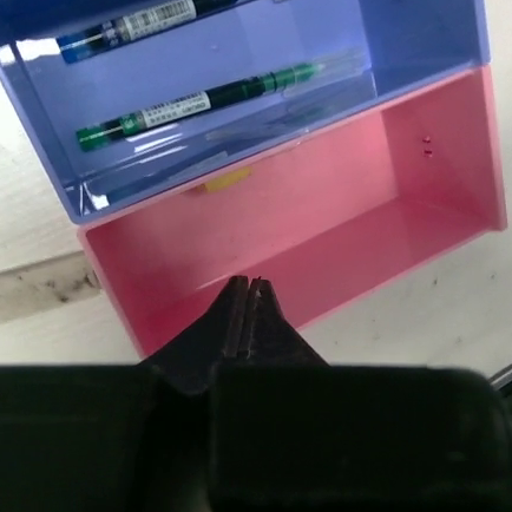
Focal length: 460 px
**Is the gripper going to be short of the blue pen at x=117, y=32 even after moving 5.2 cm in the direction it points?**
yes

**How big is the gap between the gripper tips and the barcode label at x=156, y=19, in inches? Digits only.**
4.9

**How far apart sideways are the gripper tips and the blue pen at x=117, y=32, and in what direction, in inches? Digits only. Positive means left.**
+2.2

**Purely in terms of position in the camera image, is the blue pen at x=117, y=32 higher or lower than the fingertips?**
higher

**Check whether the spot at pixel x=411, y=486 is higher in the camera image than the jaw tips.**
no

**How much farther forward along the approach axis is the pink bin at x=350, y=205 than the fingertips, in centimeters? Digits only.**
9.7

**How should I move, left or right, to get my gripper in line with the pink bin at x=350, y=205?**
right

